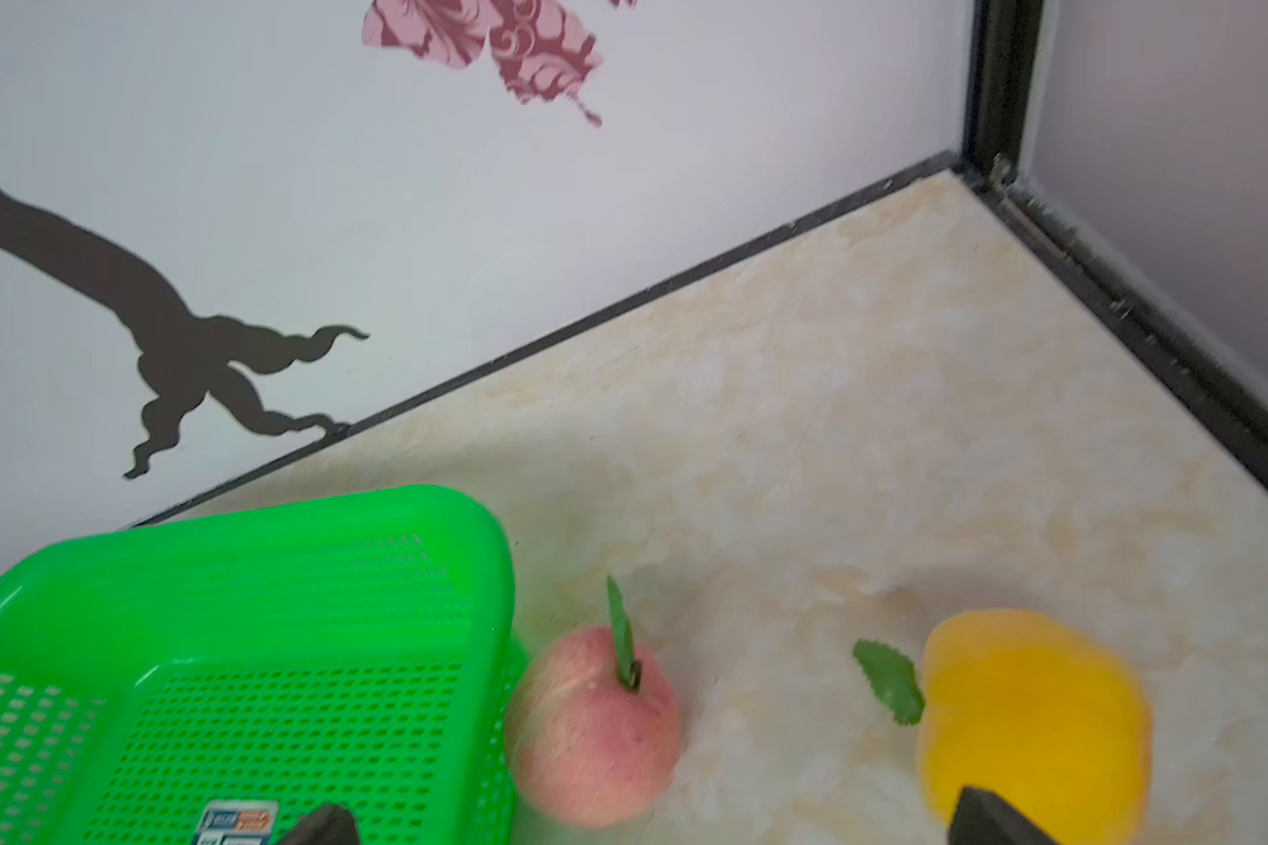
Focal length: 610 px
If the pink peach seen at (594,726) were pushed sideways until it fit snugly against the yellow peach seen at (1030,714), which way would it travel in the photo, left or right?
Right
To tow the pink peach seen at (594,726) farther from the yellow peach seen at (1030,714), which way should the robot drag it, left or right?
Left
